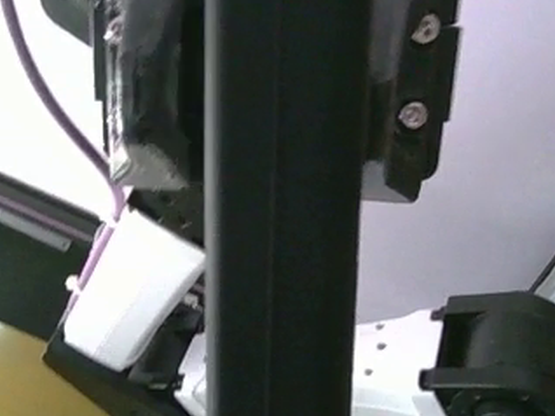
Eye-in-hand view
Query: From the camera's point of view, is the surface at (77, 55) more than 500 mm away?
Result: yes
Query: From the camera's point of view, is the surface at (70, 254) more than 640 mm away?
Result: yes
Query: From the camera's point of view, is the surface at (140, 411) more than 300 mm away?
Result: yes
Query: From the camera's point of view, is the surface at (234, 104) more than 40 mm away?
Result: yes
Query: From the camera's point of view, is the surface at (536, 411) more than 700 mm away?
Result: no
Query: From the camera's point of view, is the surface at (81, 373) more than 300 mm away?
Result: yes
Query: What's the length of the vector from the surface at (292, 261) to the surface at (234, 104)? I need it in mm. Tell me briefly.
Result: Straight line: 16 mm.
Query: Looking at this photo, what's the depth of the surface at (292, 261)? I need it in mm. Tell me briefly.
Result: Looks like 64 mm.
